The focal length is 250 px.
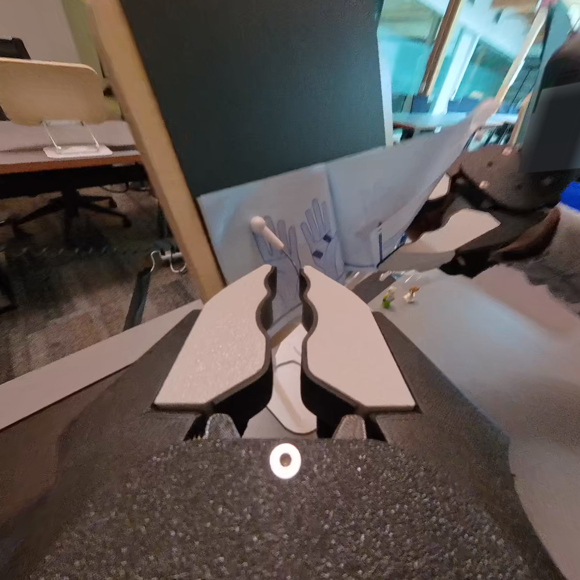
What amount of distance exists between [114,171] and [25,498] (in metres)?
1.435

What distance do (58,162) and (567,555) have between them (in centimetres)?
157.3

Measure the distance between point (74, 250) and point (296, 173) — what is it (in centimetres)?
203.2

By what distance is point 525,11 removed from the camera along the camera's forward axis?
14.178 feet

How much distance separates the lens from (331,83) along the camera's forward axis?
0.697 ft

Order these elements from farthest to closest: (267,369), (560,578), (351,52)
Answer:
(351,52)
(267,369)
(560,578)

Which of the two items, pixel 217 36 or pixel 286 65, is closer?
pixel 217 36

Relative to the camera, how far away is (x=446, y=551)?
0.039m

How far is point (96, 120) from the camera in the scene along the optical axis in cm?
112.9

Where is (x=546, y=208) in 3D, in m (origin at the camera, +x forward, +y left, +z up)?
(0.193, -0.199, 0.063)

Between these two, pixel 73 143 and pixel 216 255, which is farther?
pixel 73 143

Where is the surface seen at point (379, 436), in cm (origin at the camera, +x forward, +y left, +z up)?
(5.9, -2.1, -3.4)

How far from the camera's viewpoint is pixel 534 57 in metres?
4.444

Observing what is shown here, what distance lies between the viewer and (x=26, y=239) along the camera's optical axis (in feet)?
5.508

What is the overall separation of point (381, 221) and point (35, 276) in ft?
6.422

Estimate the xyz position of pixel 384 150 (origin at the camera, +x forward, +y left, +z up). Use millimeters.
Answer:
(165, -63, 92)

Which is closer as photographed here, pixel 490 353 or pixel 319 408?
pixel 319 408

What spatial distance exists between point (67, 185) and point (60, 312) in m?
0.616

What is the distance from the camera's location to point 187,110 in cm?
12.7

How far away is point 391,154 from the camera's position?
0.162 meters

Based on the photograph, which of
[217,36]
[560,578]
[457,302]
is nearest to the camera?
[560,578]

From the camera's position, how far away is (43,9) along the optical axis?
152.04 inches

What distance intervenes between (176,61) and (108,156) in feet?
4.199
